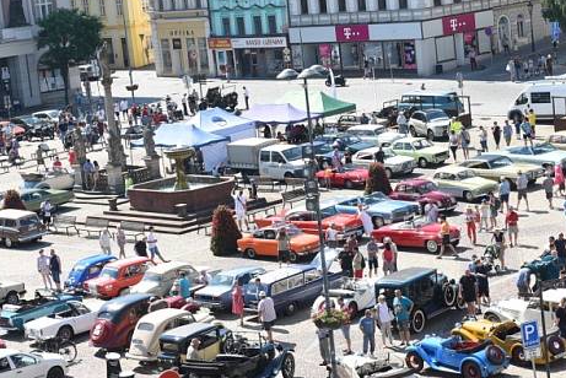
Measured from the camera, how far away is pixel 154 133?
5948 cm

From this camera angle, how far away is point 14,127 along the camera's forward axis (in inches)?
3011

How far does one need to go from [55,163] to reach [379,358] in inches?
1400

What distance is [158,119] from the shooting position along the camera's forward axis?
7403 cm

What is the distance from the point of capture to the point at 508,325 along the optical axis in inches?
1184

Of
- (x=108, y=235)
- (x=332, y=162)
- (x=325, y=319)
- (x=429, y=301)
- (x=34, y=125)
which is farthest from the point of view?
(x=34, y=125)

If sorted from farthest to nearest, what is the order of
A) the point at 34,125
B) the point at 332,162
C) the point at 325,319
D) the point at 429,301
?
the point at 34,125 > the point at 332,162 > the point at 429,301 > the point at 325,319

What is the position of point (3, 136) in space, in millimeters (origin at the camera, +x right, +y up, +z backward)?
(-15239, 2839, -72442)

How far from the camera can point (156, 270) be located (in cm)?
3871

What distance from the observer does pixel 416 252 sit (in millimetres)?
41433

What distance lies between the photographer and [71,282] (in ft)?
135

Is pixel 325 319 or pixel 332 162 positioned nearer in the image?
pixel 325 319

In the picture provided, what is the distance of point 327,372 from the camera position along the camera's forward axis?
1197 inches

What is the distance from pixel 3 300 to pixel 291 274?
32.8 ft

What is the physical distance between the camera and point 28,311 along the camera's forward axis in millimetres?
36692

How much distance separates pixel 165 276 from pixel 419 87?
40809 millimetres

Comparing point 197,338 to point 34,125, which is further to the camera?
point 34,125

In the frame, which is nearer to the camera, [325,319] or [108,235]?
[325,319]

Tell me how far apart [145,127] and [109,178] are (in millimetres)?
6692

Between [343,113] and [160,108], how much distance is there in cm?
1865

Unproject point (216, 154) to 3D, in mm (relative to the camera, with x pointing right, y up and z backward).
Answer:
(-2863, 1511, -57603)

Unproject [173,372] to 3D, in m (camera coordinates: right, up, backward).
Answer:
(-2.07, -3.47, -25.33)

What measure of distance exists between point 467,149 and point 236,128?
33.0ft
